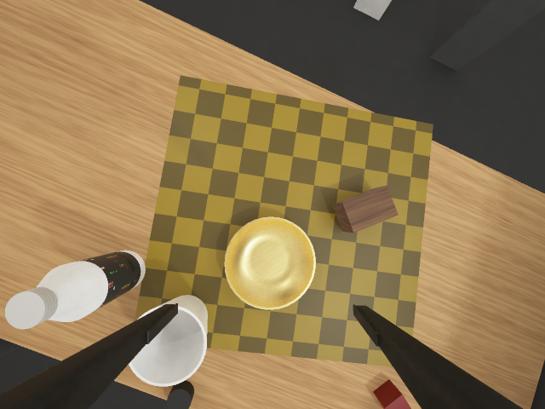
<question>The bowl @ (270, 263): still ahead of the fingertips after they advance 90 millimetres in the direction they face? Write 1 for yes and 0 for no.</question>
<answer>1</answer>
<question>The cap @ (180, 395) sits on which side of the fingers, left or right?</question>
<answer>I'd say left.</answer>
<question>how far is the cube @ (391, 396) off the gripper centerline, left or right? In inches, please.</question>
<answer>For the cube @ (391, 396): 6.9 inches to the right.</answer>
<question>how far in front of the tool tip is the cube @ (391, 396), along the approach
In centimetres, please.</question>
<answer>That'd be 21.0 centimetres.</answer>
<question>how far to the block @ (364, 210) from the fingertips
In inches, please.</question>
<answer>Something like 9.7 inches.</answer>
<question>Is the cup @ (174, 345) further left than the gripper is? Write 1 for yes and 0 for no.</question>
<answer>1</answer>
